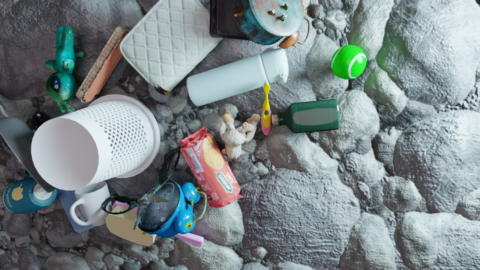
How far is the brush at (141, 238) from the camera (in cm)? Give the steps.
Edges: (112, 206), (201, 246)
Physical span across the view ≈ 22.5 cm
Span in the image = √((201 − 112)² + (246 − 206)²) = 98 px
Focal length ≈ 340 px
Depth = focal length × physical span ÷ span in the image = 340 × 22.5 ÷ 98 = 78.1 cm
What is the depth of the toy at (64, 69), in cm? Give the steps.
Edges: (71, 28), (57, 105)
Physical span across the view ≈ 17.4 cm
Span in the image = √((71 − 57)² + (105 − 28)²) = 78 px
Depth = focal length × physical span ÷ span in the image = 340 × 17.4 ÷ 78 = 75.8 cm
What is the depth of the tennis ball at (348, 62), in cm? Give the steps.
Edges: (330, 62), (366, 62)
Physical span across the view ≈ 6.9 cm
Span in the image = 366 − 330 = 36 px
Depth = focal length × physical span ÷ span in the image = 340 × 6.9 ÷ 36 = 65.2 cm
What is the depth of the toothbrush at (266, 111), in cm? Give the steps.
Edges: (266, 81), (266, 135)
Physical span across the view ≈ 11.0 cm
Span in the image = 135 − 81 = 54 px
Depth = focal length × physical span ÷ span in the image = 340 × 11.0 ÷ 54 = 69.3 cm
